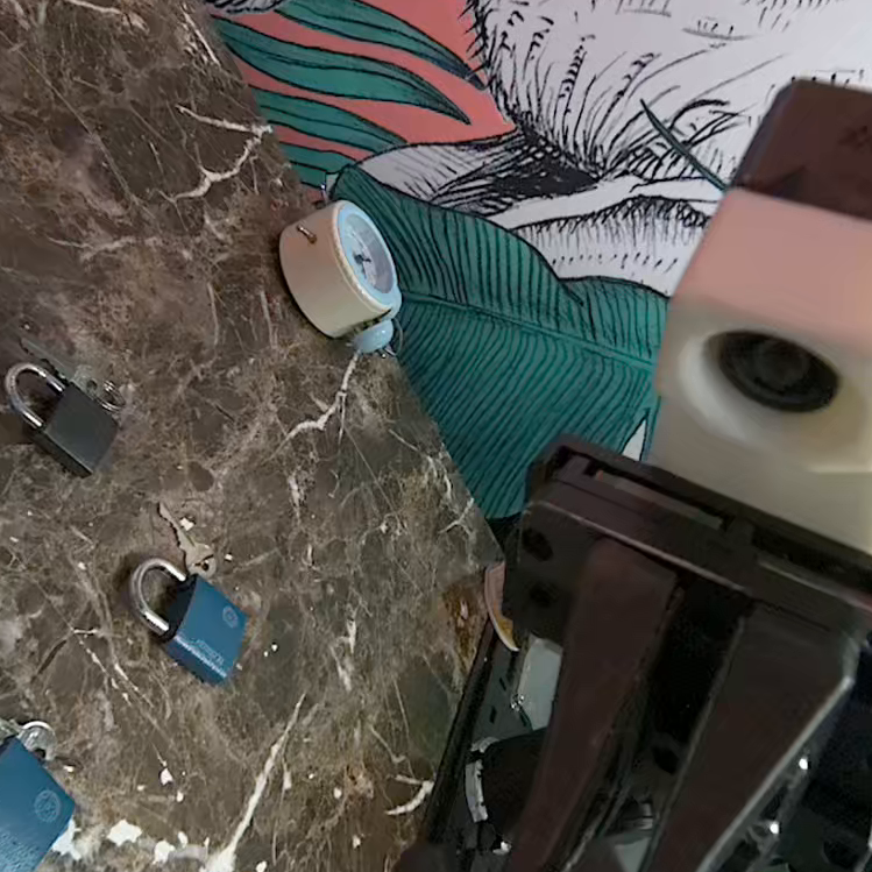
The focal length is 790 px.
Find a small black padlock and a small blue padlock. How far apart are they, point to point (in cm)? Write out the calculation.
Small black padlock: pixel (75, 434), depth ≈ 34.7 cm
Small blue padlock: pixel (207, 623), depth ≈ 37.4 cm
Offset in the image plane ≈ 9.7 cm
Depth offset = 37.4 - 34.7 = 2.7 cm
Distance = √(offset in the image plane² + depth offset²) = √(9.7² + 2.7²) = 10.1 cm
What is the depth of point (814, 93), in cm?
11.8
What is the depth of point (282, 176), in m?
0.63
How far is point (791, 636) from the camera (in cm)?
14.5
